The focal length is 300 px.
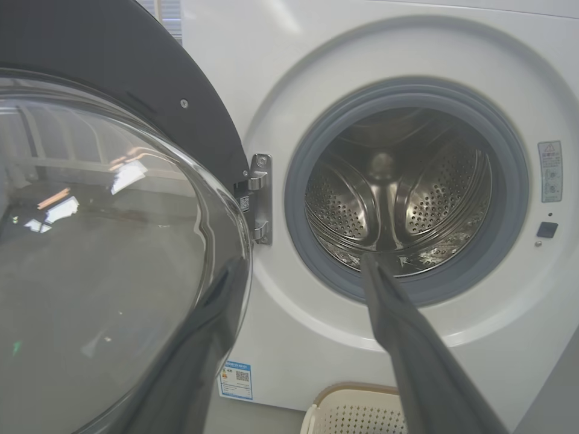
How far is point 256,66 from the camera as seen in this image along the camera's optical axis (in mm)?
341

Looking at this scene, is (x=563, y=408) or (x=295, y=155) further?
(x=563, y=408)

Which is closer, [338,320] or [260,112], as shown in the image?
[260,112]

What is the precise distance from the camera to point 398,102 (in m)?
0.337

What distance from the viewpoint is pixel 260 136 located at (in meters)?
0.384

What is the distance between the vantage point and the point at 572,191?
0.332 meters

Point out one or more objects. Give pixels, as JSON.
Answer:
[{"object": "washing machine door", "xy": [66, 228]}]

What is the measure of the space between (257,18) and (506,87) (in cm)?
28.3

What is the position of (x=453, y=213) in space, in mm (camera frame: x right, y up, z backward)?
(227, 4, -402)

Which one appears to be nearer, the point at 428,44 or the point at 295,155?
the point at 428,44

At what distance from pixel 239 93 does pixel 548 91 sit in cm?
34.5

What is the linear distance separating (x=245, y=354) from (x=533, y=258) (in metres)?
0.477

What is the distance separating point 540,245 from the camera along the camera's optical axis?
1.212 ft

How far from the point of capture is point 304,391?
0.559m

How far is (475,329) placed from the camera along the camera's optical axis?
0.438 m

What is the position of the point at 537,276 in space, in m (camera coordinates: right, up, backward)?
(0.342, -0.083, -0.387)

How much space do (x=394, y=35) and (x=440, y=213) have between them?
239 mm

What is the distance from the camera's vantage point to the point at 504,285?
40.6 centimetres
